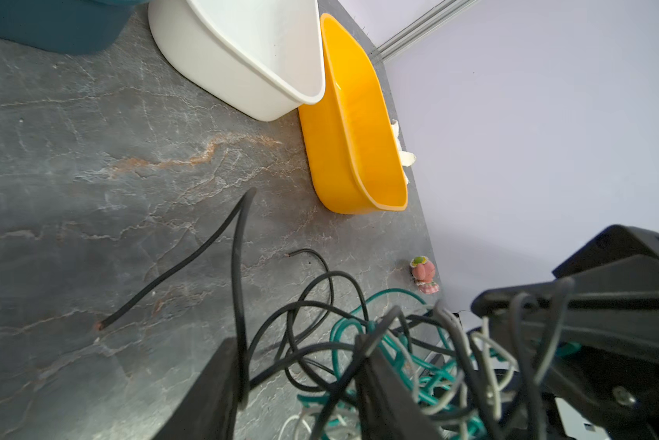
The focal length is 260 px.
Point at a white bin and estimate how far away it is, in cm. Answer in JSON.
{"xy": [234, 25], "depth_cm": 29.0}
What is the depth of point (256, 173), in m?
0.26
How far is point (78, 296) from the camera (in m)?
0.14
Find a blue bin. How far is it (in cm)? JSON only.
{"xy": [63, 13], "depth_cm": 12.7}
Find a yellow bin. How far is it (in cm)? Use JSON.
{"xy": [371, 171], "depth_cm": 41.9}
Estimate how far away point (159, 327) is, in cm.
16.2
